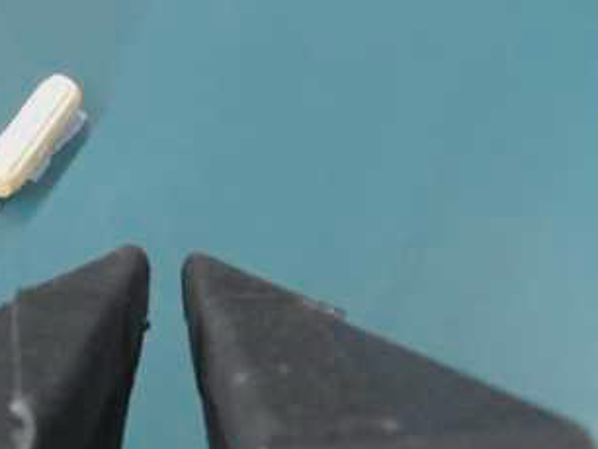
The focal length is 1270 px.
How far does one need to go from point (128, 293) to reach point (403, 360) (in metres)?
0.040

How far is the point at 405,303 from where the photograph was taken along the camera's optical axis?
9.34 inches

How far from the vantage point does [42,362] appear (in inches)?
4.21

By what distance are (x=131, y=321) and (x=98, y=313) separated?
21 millimetres

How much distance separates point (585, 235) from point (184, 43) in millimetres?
90

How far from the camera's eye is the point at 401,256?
243 mm

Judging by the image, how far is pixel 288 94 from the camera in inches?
10.29

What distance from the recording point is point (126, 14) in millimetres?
265

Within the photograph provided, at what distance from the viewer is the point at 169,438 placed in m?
0.211

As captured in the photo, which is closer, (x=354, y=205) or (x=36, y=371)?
(x=36, y=371)

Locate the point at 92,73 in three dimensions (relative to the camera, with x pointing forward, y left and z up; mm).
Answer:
(254, 42, 31)

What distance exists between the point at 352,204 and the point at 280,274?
0.023 meters

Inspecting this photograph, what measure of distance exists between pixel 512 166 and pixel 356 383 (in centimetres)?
16.7

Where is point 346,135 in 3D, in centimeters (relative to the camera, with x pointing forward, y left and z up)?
(25.8, -1.0, 1.8)

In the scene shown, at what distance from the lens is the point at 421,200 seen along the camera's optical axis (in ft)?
0.828

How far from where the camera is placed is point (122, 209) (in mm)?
237

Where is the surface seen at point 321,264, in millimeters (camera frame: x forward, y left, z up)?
(239, -4, -7)

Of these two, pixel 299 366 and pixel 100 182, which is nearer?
pixel 299 366

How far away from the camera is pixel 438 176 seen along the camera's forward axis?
0.842 ft

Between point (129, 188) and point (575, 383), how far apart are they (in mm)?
90

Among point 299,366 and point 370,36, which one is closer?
point 299,366
